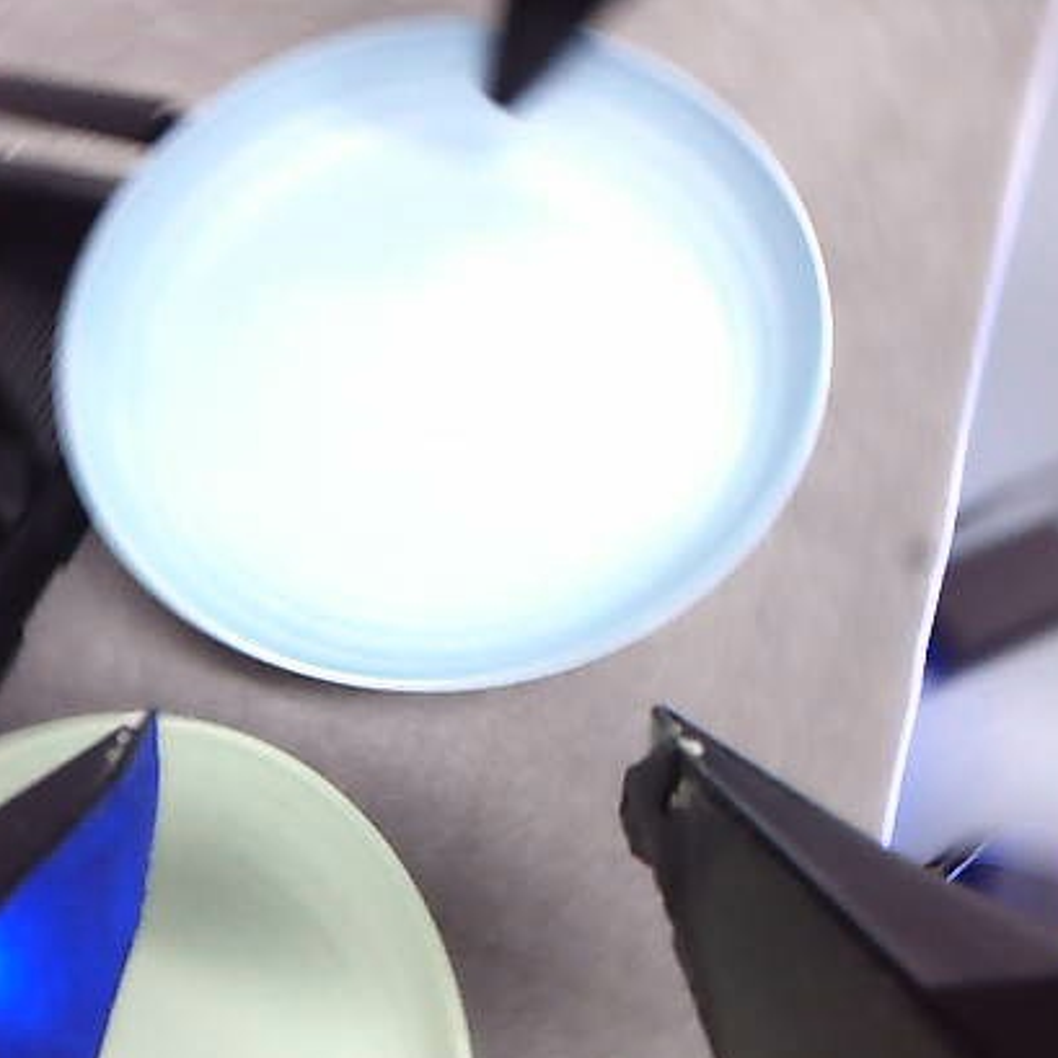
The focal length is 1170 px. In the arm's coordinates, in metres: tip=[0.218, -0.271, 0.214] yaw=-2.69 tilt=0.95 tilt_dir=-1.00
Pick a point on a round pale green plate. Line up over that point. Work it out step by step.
Round pale green plate: at (288, 997)
Going straight down, the gripper lands at: (544, 1051)
Offset right in the image: about -0.066 m
Offset up in the image: about 0.014 m
Image right, in the arm's axes = (cos(yaw), sin(yaw)) = (cos(-2.69), sin(-2.69)) = (-0.900, -0.436)
Image up, in the arm's axes = (-sin(yaw), cos(yaw)) = (0.436, -0.900)
Move = offset right * image right + offset up * image up = -0.066 * (-0.900, -0.436) + 0.014 * (0.436, -0.900) = (0.066, 0.016) m
Target = tip + move = (0.218, -0.271) + (0.066, 0.016) = (0.284, -0.255) m
Distance to move = sqrt(0.066^2 + 0.016^2) = 0.068 m
Lined up to begin with (within 0.02 m)? 0.068 >= 0.02, so no
